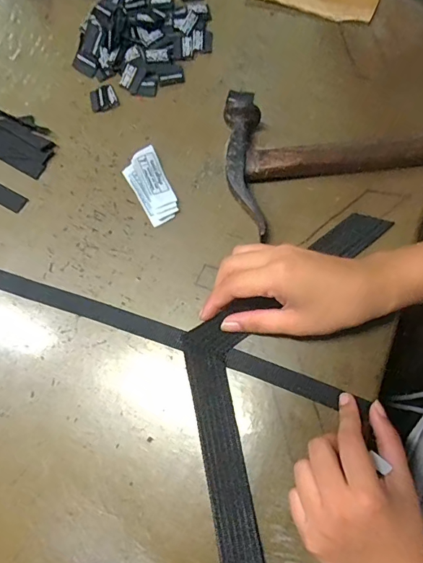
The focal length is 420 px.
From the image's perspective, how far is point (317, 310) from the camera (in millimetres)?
296

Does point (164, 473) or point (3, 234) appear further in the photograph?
point (3, 234)

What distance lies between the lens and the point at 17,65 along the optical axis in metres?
0.45

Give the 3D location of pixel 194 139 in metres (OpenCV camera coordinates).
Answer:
(-0.014, -0.130, 0.408)

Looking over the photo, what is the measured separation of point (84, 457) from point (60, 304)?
12.8 cm

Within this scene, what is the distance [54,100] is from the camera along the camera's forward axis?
439 mm

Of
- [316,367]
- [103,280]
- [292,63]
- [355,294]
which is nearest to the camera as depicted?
[355,294]

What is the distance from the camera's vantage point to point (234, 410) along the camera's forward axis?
1.064 feet

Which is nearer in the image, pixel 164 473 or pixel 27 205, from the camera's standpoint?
pixel 164 473

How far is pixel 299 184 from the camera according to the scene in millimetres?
381

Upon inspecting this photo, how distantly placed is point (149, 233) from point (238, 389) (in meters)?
0.16

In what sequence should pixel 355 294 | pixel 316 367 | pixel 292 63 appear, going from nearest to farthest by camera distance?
pixel 355 294 → pixel 316 367 → pixel 292 63

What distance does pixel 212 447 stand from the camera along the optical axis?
317 mm

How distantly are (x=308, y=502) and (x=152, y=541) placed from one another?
0.12 meters

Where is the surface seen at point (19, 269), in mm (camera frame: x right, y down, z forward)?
(-165, -8, 382)

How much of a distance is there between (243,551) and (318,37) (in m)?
0.47

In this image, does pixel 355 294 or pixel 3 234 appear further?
pixel 3 234

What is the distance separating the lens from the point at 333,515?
258 mm

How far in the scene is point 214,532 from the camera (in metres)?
0.30

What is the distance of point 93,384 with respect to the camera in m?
0.34

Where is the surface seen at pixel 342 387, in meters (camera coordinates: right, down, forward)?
(0.105, 0.085, 0.320)

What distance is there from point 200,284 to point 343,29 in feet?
0.96

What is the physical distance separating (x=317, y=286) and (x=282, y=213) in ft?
0.35
